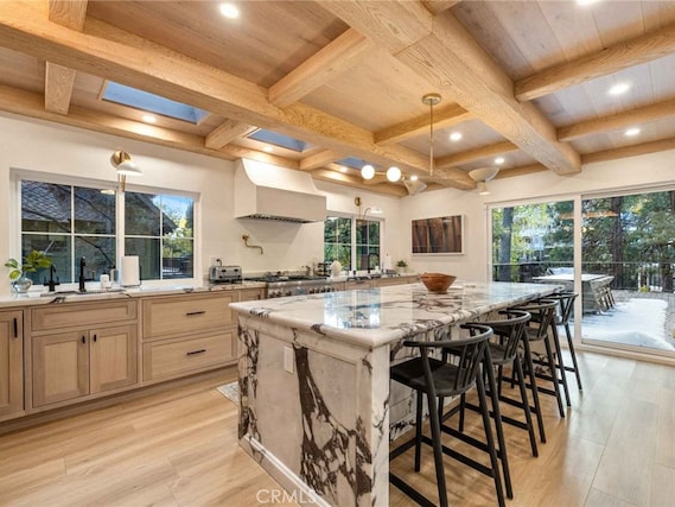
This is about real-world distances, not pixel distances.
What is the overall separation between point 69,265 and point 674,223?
6.28 m

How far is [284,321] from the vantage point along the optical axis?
1.68 metres

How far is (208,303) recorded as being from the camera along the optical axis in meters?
3.30

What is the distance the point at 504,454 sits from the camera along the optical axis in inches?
65.0

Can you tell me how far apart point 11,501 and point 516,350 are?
2828 millimetres

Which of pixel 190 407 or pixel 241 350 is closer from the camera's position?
pixel 241 350

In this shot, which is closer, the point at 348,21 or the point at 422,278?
the point at 348,21

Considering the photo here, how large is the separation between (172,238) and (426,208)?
3992 millimetres

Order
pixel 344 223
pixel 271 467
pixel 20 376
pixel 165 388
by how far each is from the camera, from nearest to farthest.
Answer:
1. pixel 271 467
2. pixel 20 376
3. pixel 165 388
4. pixel 344 223

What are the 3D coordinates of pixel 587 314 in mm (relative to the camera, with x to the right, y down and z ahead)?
(3268, 788, 4150)

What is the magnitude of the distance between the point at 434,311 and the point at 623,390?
241 cm

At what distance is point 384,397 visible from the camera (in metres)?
1.37

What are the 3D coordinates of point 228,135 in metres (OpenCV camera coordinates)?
(-1.04, -1.13, 3.22)

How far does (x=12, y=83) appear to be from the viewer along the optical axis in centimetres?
261

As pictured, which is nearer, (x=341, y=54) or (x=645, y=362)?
(x=341, y=54)

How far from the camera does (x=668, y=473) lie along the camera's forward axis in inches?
69.4

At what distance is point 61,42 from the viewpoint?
5.80ft

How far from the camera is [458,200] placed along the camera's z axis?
209 inches

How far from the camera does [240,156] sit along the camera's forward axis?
12.8 ft

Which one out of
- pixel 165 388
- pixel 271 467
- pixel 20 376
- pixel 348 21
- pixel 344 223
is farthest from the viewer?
pixel 344 223

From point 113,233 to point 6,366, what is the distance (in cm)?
137

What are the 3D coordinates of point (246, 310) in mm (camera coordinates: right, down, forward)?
(-522, 330, 1937)

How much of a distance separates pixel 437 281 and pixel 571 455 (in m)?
1.37
